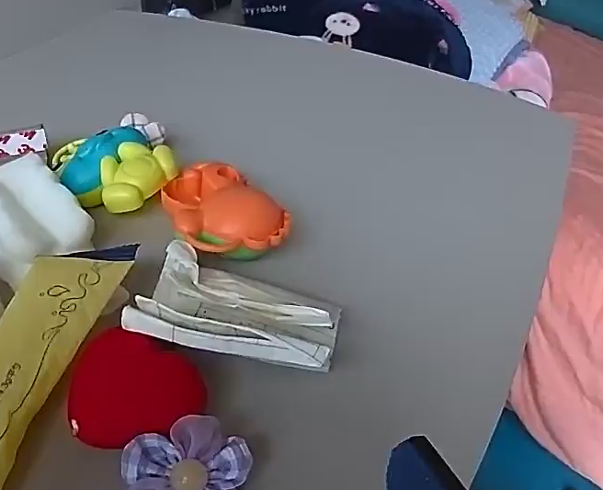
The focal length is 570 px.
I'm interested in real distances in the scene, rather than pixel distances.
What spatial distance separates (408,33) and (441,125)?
0.985 ft

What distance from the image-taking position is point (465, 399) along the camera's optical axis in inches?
8.17

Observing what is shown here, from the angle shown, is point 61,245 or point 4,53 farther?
point 4,53

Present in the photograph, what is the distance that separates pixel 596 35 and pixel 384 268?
1.803 metres

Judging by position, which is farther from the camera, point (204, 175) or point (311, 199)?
point (311, 199)

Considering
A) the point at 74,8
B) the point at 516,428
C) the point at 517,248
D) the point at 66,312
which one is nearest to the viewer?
the point at 66,312

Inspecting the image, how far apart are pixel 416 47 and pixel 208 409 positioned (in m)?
0.546

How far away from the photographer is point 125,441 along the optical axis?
0.166 metres

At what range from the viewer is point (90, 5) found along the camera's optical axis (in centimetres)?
55.1

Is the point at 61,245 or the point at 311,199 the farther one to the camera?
the point at 311,199

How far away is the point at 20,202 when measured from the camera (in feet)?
0.780

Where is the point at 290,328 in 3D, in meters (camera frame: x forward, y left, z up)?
(0.214, 0.004, -0.032)

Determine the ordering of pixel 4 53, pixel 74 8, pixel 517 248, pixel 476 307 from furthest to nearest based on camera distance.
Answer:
1. pixel 74 8
2. pixel 4 53
3. pixel 517 248
4. pixel 476 307

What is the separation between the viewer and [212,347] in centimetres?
18.5

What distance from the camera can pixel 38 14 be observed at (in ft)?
1.622

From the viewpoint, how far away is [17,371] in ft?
0.524

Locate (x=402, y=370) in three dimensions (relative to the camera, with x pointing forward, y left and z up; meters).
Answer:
(0.216, -0.041, -0.048)

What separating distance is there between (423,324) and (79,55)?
0.397 m

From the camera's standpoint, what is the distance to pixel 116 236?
26.5 cm

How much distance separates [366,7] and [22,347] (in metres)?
0.605

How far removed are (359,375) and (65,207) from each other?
14.5cm

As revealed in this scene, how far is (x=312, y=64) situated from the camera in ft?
1.478

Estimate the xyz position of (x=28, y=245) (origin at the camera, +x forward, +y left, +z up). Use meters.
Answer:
(0.217, 0.114, 0.001)
